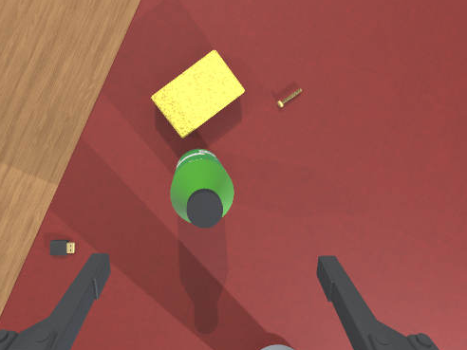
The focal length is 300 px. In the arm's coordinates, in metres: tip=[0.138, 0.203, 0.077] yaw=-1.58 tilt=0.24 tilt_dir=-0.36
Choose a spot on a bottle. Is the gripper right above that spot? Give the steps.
Bottle: at (200, 179)
Where the gripper would land: (205, 210)
Gap right in the image ≈ -0.002 m
Gap up in the image ≈ 0.019 m
Image right, in the arm's axes = (cos(yaw), sin(yaw)) = (cos(-1.58), sin(-1.58)) = (-0.009, -1.000)
Image up, in the arm's axes = (-sin(yaw), cos(yaw)) = (1.000, -0.009)
Move = gap right × image right + gap up × image up = -0.002 × (-0.009, -1.000) + 0.019 × (1.000, -0.009) = (0.019, 0.002) m
Target = tip + move = (0.138, 0.203) + (0.019, 0.002) = (0.157, 0.205) m
Length of the move = √(0.019² + 0.002²) = 0.019 m
Lined up (within 0.02 m)? 0.019 < 0.02, so yes
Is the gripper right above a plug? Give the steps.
Plug: at (62, 247)
Where the gripper would land: (205, 210)
Gap right in the image ≈ -0.184 m
Gap up in the image ≈ -0.103 m
Image right, in the arm's axes = (cos(yaw), sin(yaw)) = (cos(-1.58), sin(-1.58)) = (-0.009, -1.000)
Image up, in the arm's axes = (-sin(yaw), cos(yaw)) = (1.000, -0.009)
Move = gap right × image right + gap up × image up = -0.184 × (-0.009, -1.000) + (-0.103) × (1.000, -0.009) = (-0.101, 0.185) m
Target = tip + move = (0.138, 0.203) + (-0.101, 0.185) = (0.037, 0.388) m
Length of the move = √((-0.101)² + 0.185²) = 0.211 m
Lined up (within 0.02 m)? 0.211 ≥ 0.02, so no
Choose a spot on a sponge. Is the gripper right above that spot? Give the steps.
Sponge: at (197, 94)
Where the gripper would land: (205, 210)
Gap right in the image ≈ -0.004 m
Gap up in the image ≈ 0.105 m
Image right, in the arm's axes = (cos(yaw), sin(yaw)) = (cos(-1.58), sin(-1.58)) = (-0.009, -1.000)
Image up, in the arm's axes = (-sin(yaw), cos(yaw)) = (1.000, -0.009)
Move = gap right × image right + gap up × image up = -0.004 × (-0.009, -1.000) + 0.105 × (1.000, -0.009) = (0.105, 0.003) m
Target = tip + move = (0.138, 0.203) + (0.105, 0.003) = (0.243, 0.206) m
Length of the move = √(0.105² + 0.003²) = 0.105 m
Lined up (within 0.02 m)? 0.105 ≥ 0.02, so no
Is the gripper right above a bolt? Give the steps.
Bolt: at (289, 98)
Where the gripper would land: (205, 210)
Gap right in the image ≈ 0.126 m
Gap up in the image ≈ 0.105 m
Image right, in the arm's axes = (cos(yaw), sin(yaw)) = (cos(-1.58), sin(-1.58)) = (-0.009, -1.000)
Image up, in the arm's axes = (-sin(yaw), cos(yaw)) = (1.000, -0.009)
Move = gap right × image right + gap up × image up = 0.126 × (-0.009, -1.000) + 0.105 × (1.000, -0.009) = (0.104, -0.127) m
Target = tip + move = (0.138, 0.203) + (0.104, -0.127) = (0.242, 0.076) m
Length of the move = √(0.104² + (-0.127)²) = 0.164 m
Lined up (within 0.02 m)? 0.164 ≥ 0.02, so no
